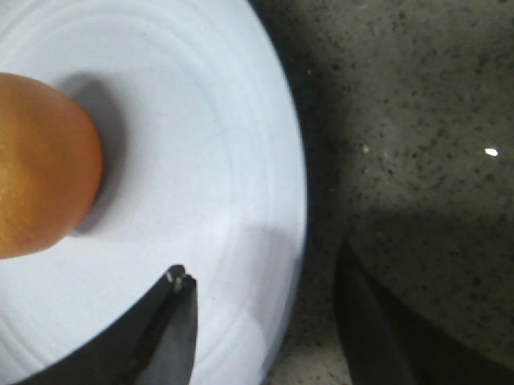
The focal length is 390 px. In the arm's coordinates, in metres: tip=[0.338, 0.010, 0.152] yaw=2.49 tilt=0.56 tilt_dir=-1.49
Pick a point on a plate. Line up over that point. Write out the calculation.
Plate: at (241, 161)
Spot straight below the gripper: (280, 282)
Offset right in the image ~ -0.021 m
Offset up in the image ~ 0.043 m
Image right, in the arm's axes = (cos(yaw), sin(yaw)) = (cos(2.49), sin(2.49)) = (-0.795, 0.606)
Image up, in the arm's axes = (-sin(yaw), cos(yaw)) = (-0.606, -0.795)
Move = offset right * image right + offset up * image up = -0.021 * (-0.795, 0.606) + 0.043 * (-0.606, -0.795) = (-0.009, -0.047) m
Goal = tip + move = (0.338, 0.010) + (-0.009, -0.047) = (0.329, -0.037) m
Length of the move = sqrt((-0.009)**2 + (-0.047)**2) = 0.048 m
Lined up before the move (within 0.02 m)? 0.048 >= 0.02, so no
